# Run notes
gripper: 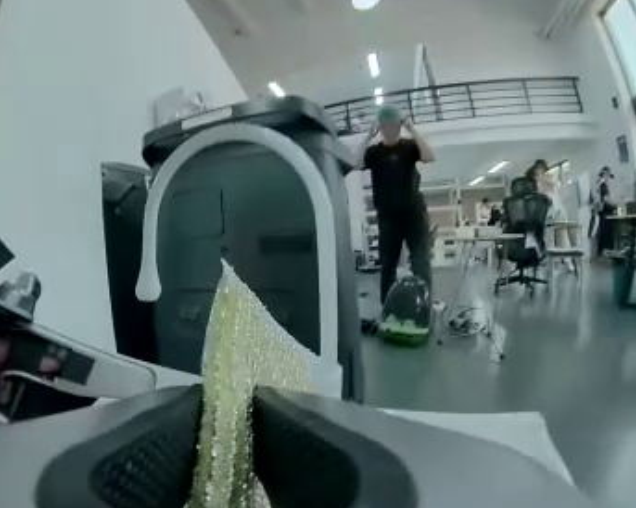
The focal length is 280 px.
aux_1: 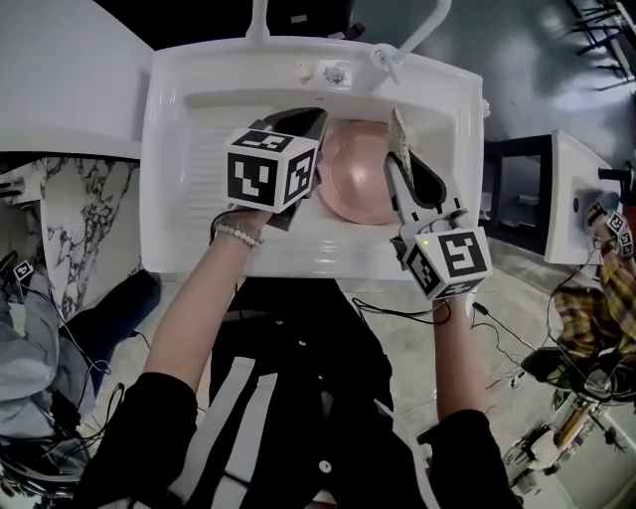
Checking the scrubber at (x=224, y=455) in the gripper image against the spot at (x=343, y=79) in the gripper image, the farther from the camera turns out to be the spot at (x=343, y=79) in the gripper image.
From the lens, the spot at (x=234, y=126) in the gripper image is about 249 mm away.
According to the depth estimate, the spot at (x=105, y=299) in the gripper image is 485 mm from the camera.
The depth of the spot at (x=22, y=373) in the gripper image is 94 mm.
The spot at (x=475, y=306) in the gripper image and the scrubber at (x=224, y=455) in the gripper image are 2480 mm apart.
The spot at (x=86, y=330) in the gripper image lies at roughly 431 mm from the camera.
